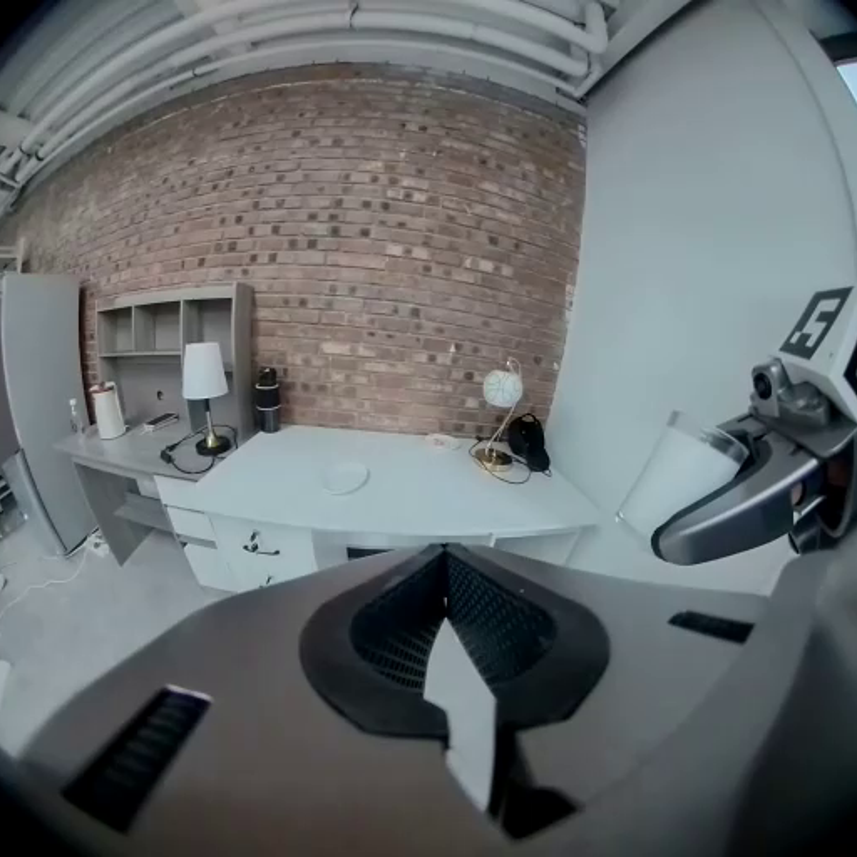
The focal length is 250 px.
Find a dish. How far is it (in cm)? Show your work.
Pixel: (347, 481)
Endpoints: (323, 478), (367, 478)
Apparent size = 367 − 323 = 44 px
Actual size ≈ 12.7 cm
Distance = focal length × actual size ÷ apparent size = 250 × 12.7 ÷ 44 = 72.2 cm
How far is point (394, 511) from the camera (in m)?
0.612
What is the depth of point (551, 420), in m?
1.189
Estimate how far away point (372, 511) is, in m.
0.599
